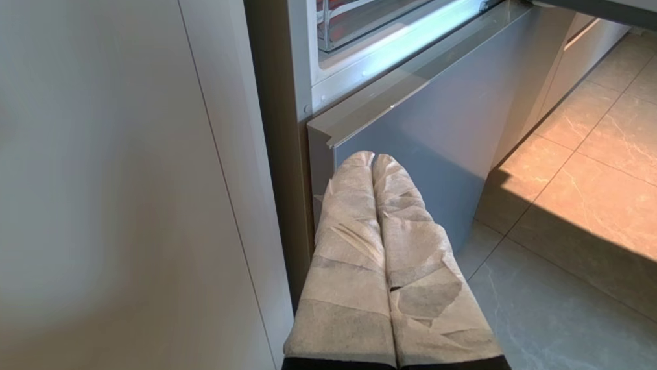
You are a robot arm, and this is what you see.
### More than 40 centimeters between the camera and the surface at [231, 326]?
yes

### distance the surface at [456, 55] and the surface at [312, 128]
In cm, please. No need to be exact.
~29 centimeters

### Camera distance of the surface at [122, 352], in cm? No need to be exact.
53 centimeters.

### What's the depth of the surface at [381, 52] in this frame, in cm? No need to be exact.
Roughly 61 centimeters from the viewpoint.

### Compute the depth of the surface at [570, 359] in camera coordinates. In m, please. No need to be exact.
Roughly 1.11 meters from the viewpoint.

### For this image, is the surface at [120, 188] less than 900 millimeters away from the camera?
yes

